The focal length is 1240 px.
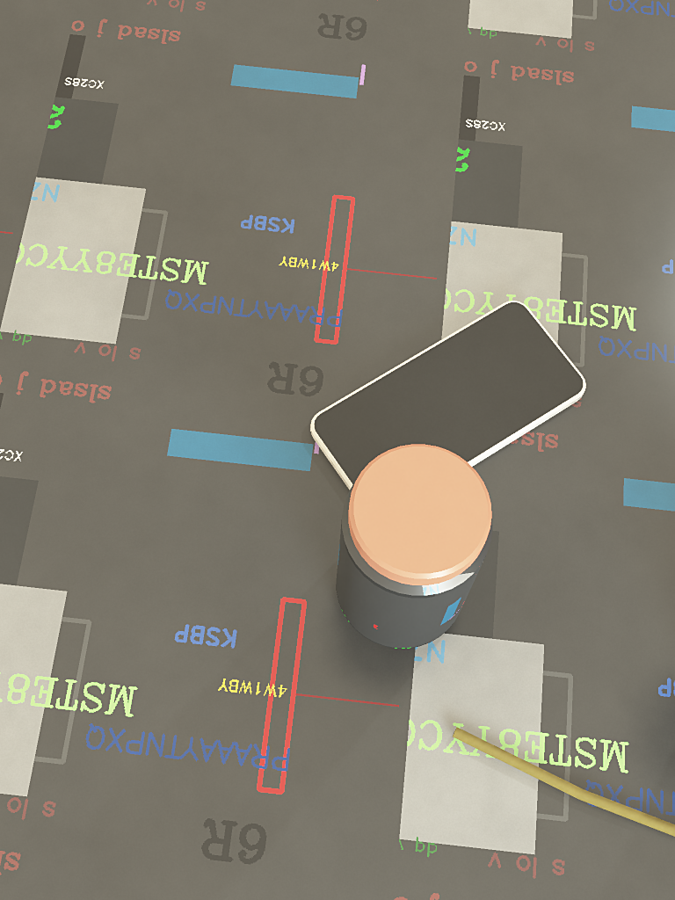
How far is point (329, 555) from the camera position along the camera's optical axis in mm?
718

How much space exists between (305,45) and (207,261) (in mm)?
183

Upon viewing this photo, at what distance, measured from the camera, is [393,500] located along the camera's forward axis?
586mm

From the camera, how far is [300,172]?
0.816m

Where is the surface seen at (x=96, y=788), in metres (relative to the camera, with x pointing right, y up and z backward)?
(-0.130, -0.182, -0.665)

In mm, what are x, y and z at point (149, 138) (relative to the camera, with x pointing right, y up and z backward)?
(-125, 207, -823)

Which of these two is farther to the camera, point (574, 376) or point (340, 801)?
point (574, 376)

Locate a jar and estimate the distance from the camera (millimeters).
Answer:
(411, 544), 578 millimeters

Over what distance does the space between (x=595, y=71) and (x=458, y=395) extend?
27.1cm

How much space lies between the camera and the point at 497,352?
0.761 m

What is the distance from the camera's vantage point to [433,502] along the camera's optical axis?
1.924ft

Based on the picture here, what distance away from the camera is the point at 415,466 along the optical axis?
0.593 metres

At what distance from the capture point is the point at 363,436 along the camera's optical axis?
738 millimetres

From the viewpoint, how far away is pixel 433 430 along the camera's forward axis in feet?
2.429

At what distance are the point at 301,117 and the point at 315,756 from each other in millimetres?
421

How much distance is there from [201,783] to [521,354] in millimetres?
316

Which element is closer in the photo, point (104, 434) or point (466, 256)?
point (104, 434)

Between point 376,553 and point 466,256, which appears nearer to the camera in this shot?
point 376,553
